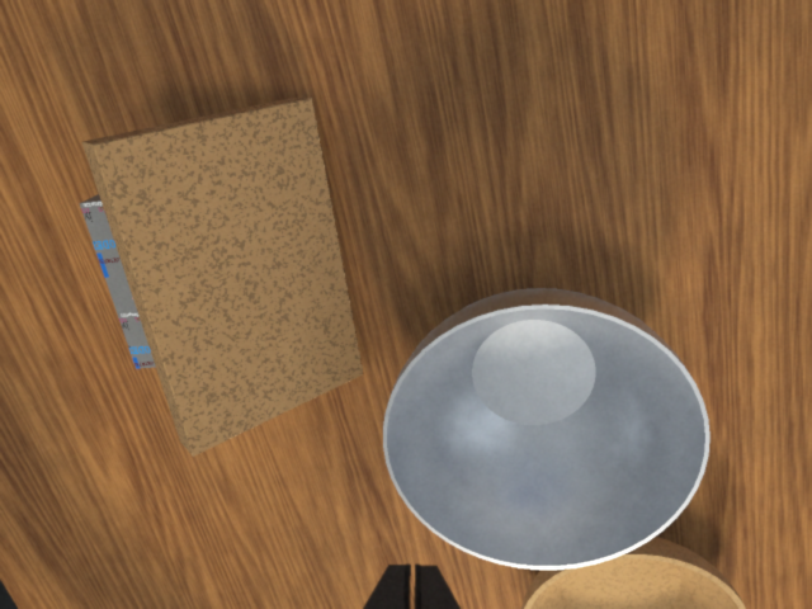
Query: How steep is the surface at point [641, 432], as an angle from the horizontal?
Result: around 54°
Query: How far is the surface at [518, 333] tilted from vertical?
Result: around 90°
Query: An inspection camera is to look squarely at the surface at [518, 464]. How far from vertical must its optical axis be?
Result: around 46°
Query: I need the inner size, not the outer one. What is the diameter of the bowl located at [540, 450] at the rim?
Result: around 13.1 centimeters
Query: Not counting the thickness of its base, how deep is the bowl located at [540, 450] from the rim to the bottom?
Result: around 6.2 centimeters
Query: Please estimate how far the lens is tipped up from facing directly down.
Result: around 26°
